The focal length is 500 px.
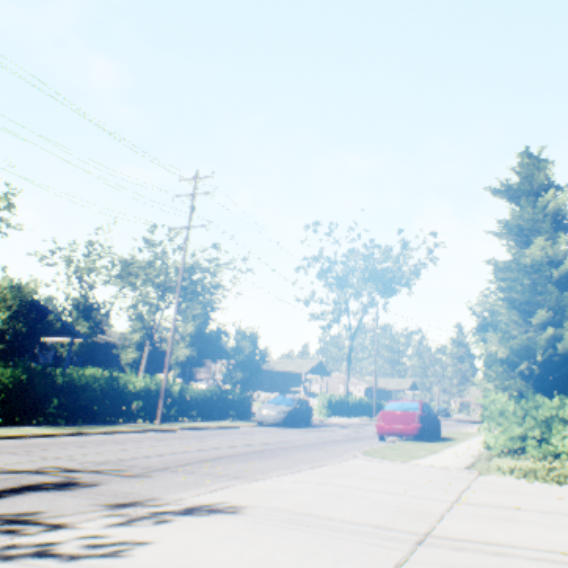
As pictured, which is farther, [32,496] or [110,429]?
[110,429]

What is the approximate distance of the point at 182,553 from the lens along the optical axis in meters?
4.66

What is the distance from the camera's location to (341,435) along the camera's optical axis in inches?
894

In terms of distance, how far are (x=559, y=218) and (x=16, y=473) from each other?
19359 millimetres

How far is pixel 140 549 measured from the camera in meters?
4.79

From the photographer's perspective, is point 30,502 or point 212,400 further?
point 212,400

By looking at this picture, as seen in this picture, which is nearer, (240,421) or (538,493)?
(538,493)

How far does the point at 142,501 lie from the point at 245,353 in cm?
3049

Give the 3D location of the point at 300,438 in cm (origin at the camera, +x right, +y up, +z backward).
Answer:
(78, -579, -1978)

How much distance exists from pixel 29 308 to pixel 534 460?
21.9m

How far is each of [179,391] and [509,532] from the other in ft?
75.9

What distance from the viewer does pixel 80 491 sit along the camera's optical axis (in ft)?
25.0

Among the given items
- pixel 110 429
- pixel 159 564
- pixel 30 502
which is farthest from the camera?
pixel 110 429

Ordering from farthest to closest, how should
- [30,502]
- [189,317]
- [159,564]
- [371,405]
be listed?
[371,405]
[189,317]
[30,502]
[159,564]

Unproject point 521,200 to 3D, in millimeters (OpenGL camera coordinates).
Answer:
(9595, 3374, -18909)

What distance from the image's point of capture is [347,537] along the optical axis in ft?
17.8

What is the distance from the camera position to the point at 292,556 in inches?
186

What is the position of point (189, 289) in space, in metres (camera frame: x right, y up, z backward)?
(-5.47, -0.19, -31.30)

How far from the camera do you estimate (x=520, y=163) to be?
63.7ft

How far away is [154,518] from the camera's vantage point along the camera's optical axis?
605 cm

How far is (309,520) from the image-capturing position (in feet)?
19.9

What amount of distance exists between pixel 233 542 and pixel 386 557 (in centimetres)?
144

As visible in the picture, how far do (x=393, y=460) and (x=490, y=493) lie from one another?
380 cm
